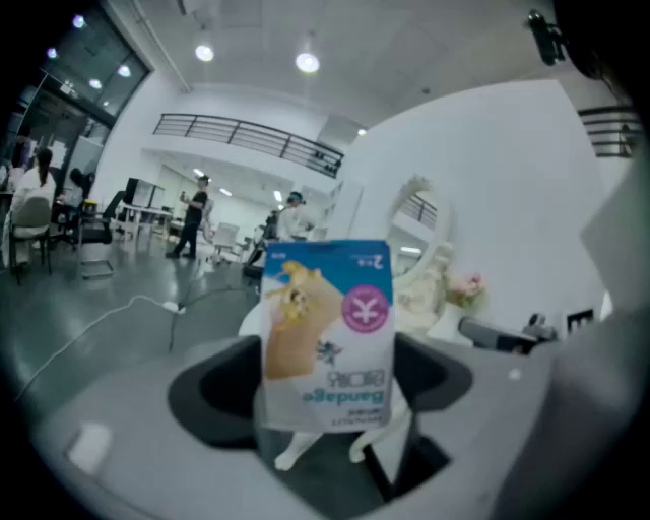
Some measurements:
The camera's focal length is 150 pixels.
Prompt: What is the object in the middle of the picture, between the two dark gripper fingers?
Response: It is a blue and white box of bandages.

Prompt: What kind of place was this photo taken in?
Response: A large indoor workspace

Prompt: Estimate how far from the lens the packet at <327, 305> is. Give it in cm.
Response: Approximately 8.7 cm.

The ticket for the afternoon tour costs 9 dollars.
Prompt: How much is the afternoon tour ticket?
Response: 9 dollars

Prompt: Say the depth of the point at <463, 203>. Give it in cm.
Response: The point at <463, 203> sits about 51.8 cm away.

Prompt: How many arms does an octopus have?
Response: An octopus has eight arms.

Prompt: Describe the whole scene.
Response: A gripper with dark fingers holds a blue and white bandage box in front of the camera. Behind it is a bright room with white walls, a grey floor and an upper level with a railing. Several people are sitting or standing in the background, and an ornate white mirror stands near some pink flowers.

